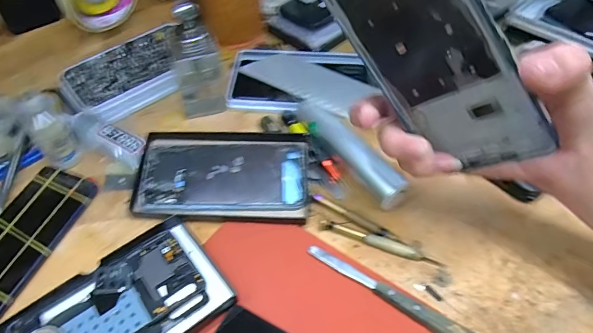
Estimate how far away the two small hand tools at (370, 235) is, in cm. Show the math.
Opposite edges: (311, 199), (443, 266)
Physical size: about 13.4 cm
Size in the image = sqrt((443 - 311)^2 + (266 - 199)^2) = 148 px
Focal length: about 380 px
Depth = focal length * physical size / size in the image = 380 * 13.4 / 148 = 34.4 cm
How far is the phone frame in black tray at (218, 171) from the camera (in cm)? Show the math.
Opposite edges: (136, 172), (307, 178)
Physical size: about 17.1 cm
Size in the image = sqrt((307 - 136)^2 + (178 - 172)^2) = 171 px
Depth = focal length * physical size / size in the image = 380 * 17.1 / 171 = 38.0 cm
